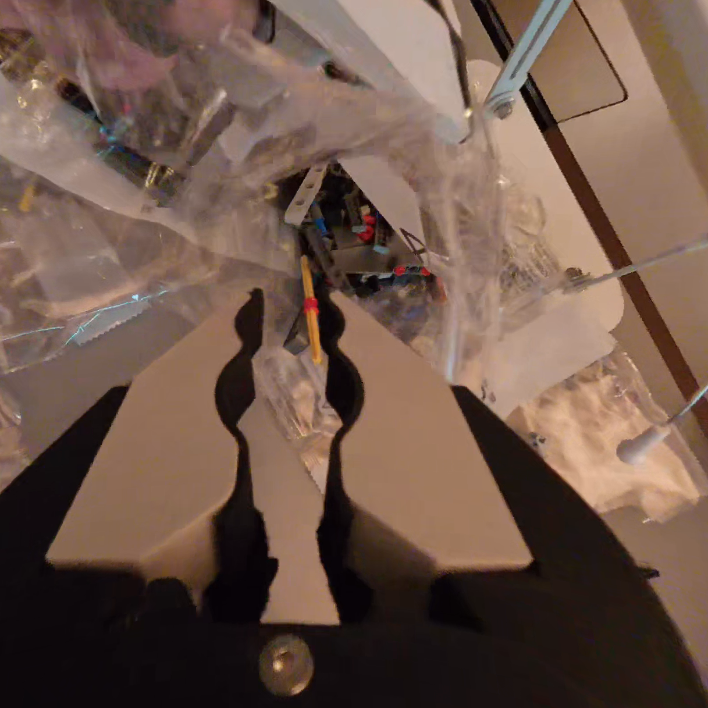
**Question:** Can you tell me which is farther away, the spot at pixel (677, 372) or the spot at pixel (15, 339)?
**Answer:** spot at pixel (677, 372)

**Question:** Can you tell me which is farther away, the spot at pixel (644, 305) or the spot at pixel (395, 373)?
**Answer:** spot at pixel (644, 305)

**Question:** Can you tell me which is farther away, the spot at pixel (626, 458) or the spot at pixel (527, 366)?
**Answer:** spot at pixel (527, 366)

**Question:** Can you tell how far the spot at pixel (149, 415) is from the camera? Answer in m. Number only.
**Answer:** 0.082

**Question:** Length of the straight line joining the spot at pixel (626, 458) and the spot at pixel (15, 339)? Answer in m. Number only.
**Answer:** 0.276

